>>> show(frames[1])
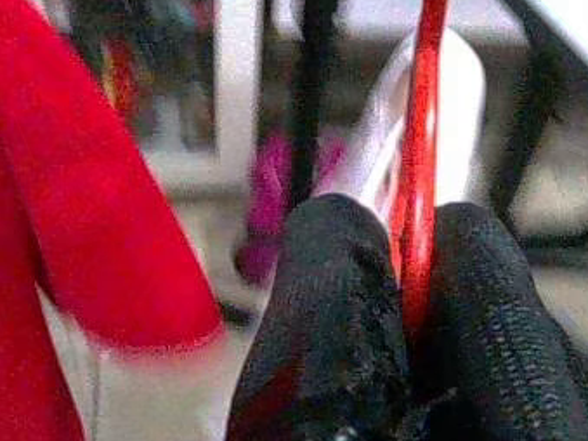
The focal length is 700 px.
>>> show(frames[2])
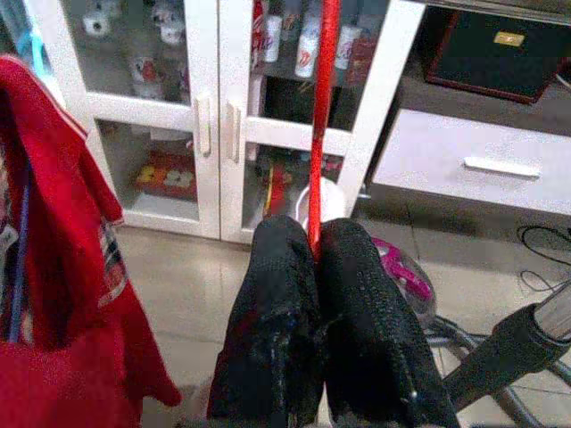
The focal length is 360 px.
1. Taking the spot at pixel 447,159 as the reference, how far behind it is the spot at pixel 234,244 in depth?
Seen from the camera, the spot at pixel 234,244 lies further off than the spot at pixel 447,159 by about 20.8 centimeters.
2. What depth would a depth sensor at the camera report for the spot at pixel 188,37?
The spot at pixel 188,37 is at a depth of 66.2 centimeters.
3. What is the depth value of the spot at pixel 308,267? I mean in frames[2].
From the lens, the spot at pixel 308,267 is about 7.0 centimeters away.
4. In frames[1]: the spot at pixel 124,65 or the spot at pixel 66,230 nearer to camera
Of the spot at pixel 124,65 and the spot at pixel 66,230, the camera is closer to the spot at pixel 66,230.
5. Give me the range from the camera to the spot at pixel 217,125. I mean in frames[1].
The z-distance from the camera to the spot at pixel 217,125 is 109.8 centimeters.
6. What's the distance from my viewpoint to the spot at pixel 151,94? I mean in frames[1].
Measured from the camera, the spot at pixel 151,94 is 105.9 centimeters away.
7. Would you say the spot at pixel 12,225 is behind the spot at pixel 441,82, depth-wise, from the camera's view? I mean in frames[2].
No
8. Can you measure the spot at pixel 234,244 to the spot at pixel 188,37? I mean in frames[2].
The straight-line distance between the spot at pixel 234,244 and the spot at pixel 188,37 is 55.4 centimeters.
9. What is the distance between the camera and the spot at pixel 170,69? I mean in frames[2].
Looking through the camera, the spot at pixel 170,69 is about 76.6 centimeters away.
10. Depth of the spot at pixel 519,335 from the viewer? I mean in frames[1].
Measured from the camera, the spot at pixel 519,335 is 6.3 centimeters away.
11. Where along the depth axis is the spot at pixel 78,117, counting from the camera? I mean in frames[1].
The picture puts the spot at pixel 78,117 at a depth of 25.5 centimeters.
